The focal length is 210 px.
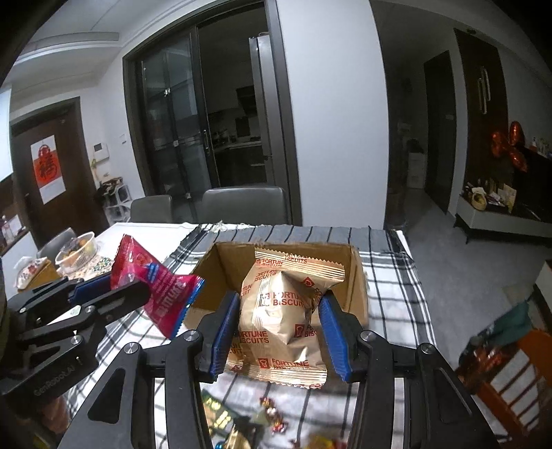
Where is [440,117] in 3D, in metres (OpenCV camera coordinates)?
(2.143, -1.593, 1.867)

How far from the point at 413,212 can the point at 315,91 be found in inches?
74.82

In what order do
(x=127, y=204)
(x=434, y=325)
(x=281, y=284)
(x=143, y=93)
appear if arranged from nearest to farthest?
(x=281, y=284) < (x=434, y=325) < (x=143, y=93) < (x=127, y=204)

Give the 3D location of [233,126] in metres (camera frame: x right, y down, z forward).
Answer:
(-0.850, -2.061, 3.507)

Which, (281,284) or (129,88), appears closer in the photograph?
(281,284)

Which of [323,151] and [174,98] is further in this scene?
[174,98]

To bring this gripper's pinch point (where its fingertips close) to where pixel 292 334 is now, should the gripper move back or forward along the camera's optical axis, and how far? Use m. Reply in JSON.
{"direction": "back", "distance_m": 0.036}

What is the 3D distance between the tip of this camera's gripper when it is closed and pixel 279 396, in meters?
0.23

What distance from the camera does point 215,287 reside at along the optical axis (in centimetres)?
35.0

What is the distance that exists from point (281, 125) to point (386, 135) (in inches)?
27.44

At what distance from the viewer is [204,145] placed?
1.53 m

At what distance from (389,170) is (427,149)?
2.26m

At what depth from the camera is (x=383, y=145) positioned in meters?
1.12

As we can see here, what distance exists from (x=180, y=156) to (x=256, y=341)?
194.4 cm

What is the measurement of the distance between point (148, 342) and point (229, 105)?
3.83m

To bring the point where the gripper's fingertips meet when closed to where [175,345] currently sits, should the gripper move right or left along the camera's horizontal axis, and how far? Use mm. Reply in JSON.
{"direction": "left", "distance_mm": 41}

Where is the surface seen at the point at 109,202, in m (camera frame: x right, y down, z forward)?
(-1.835, -0.385, 1.745)

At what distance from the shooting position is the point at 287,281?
0.352ft

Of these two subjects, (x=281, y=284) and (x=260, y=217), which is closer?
(x=281, y=284)

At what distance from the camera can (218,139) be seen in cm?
356.3

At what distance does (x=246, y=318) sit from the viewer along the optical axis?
0.10 meters

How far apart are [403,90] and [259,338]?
394.6 centimetres

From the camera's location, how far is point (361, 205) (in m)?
1.37

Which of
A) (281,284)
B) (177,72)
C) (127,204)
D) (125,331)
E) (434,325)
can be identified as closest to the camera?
(281,284)

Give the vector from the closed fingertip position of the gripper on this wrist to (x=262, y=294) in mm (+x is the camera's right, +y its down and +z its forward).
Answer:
(-10, -7, -21)

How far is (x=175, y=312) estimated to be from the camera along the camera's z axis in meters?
0.14

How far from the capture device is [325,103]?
1.08 m
